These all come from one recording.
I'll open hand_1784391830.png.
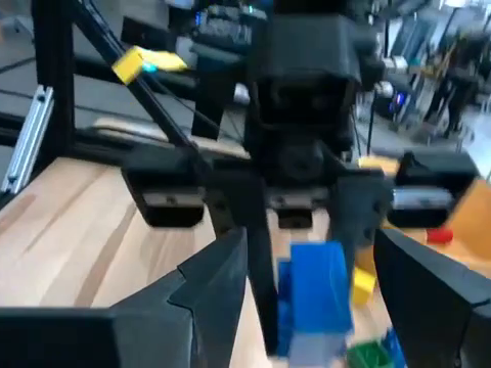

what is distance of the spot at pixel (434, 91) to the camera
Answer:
4229 mm.
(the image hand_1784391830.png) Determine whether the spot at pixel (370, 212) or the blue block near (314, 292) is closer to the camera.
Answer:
The blue block near (314, 292).
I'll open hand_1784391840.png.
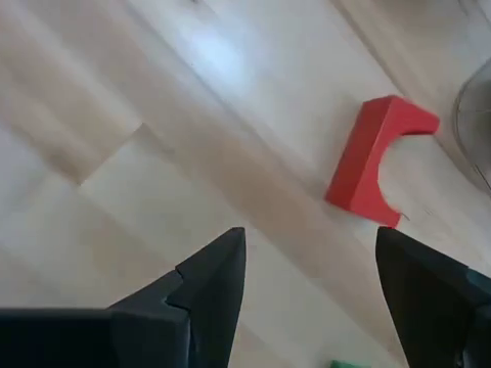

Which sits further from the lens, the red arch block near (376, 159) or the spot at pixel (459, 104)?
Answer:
The spot at pixel (459, 104).
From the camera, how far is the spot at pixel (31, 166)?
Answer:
167 mm.
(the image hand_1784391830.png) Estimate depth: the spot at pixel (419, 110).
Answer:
4385 mm.
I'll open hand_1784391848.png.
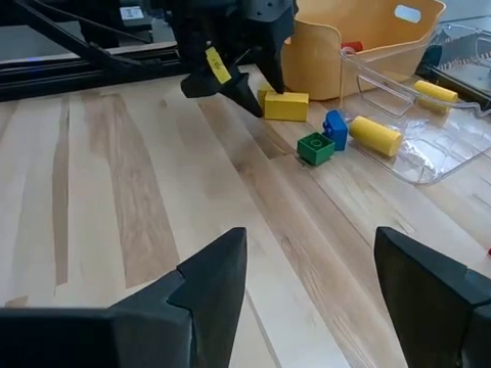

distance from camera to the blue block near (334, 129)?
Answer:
397 mm.
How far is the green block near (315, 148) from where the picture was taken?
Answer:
392 mm.
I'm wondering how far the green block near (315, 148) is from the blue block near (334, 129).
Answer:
36 mm.
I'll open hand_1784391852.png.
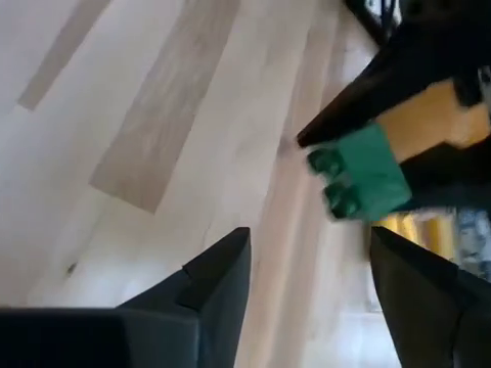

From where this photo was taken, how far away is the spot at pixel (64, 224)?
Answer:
205 mm.
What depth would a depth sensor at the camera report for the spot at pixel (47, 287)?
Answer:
195 mm.
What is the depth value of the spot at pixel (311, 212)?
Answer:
347 mm.
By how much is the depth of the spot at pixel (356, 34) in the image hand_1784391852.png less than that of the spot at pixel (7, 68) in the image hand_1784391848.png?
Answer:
108 mm.
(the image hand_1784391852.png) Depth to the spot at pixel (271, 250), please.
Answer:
302 mm.
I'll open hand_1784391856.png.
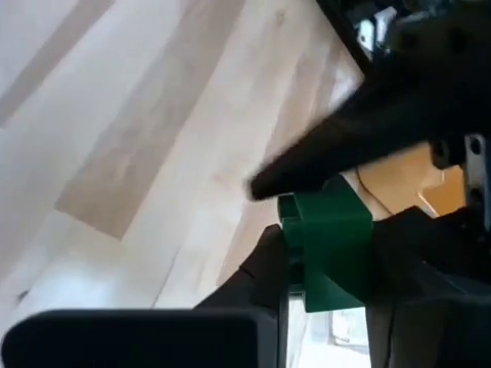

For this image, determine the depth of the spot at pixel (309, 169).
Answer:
104 mm.
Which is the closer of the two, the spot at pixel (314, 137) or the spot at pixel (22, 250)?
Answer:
The spot at pixel (314, 137).
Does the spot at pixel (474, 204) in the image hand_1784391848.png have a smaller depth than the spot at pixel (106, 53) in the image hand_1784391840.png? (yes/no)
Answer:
No.
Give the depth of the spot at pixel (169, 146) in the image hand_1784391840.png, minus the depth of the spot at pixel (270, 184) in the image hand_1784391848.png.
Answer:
-199 mm.
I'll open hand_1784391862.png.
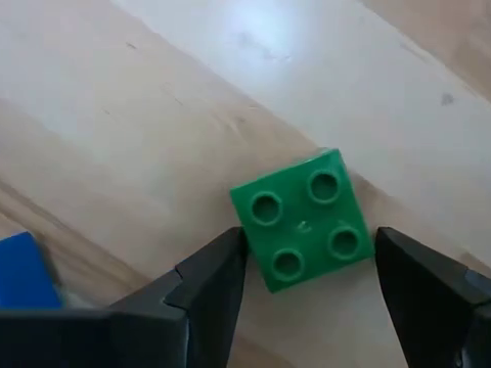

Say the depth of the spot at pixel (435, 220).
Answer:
111 mm.
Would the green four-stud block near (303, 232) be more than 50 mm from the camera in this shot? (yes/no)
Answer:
Yes.
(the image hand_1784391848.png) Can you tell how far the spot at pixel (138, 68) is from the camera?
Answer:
581 mm.
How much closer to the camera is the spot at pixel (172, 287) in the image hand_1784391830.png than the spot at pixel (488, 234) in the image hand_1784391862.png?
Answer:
41 mm.
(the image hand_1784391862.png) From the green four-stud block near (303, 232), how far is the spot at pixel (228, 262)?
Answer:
23 mm.
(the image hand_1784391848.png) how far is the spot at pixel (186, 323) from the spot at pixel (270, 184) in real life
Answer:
315 mm.
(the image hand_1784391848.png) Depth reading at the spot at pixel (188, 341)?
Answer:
64 mm.
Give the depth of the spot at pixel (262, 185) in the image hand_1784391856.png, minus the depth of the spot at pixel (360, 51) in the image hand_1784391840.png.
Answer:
-71 mm.
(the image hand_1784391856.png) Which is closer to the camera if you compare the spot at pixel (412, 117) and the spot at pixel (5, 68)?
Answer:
The spot at pixel (412, 117).
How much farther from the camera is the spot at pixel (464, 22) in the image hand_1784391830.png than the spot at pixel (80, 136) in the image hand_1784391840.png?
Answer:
3721 mm.
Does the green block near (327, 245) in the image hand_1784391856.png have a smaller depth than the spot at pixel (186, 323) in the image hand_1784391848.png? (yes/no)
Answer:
No.
